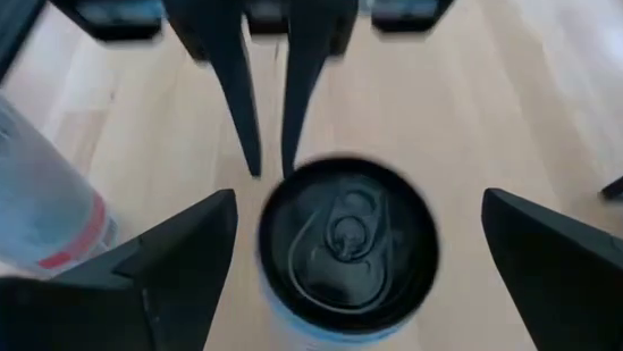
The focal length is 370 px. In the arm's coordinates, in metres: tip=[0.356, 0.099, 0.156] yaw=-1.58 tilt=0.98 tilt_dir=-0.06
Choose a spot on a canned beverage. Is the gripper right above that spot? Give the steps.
Canned beverage: pixel (38, 222)
Where the gripper would land: (321, 315)
Offset right in the image ≈ -0.141 m
Offset up in the image ≈ 0.023 m
Image right, in the arm's axes = (cos(yaw), sin(yaw)) = (cos(-1.58), sin(-1.58)) = (-0.009, -1.000)
Image up, in the arm's axes = (-sin(yaw), cos(yaw)) = (1.000, -0.009)
Move = offset right · image right + offset up · image up = -0.141 · (-0.009, -1.000) + 0.023 · (1.000, -0.009) = (0.024, 0.141) m
New position = tip + move = (0.356, 0.099) + (0.024, 0.141) = (0.380, 0.240) m
Length of the move = √(0.024² + 0.141²) = 0.143 m
Lined up (within 0.02 m)? 0.143 ≥ 0.02, so no
